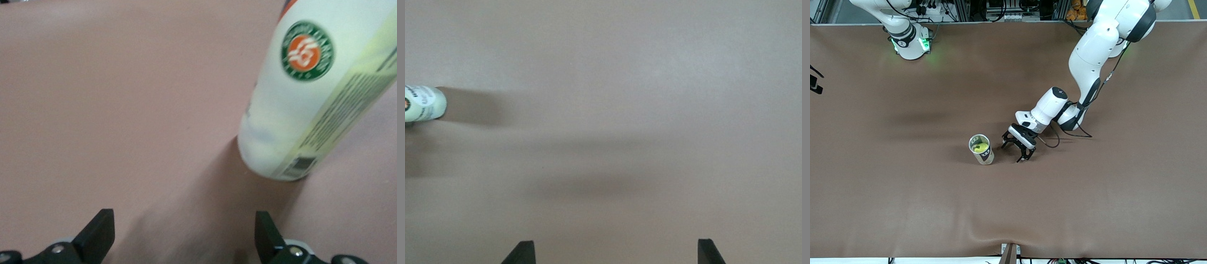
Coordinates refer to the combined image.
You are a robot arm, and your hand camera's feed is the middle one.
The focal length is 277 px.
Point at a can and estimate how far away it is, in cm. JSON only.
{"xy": [423, 104], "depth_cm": 53.2}
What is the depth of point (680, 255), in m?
0.637
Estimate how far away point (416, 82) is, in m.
0.608
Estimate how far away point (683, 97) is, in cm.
57.6
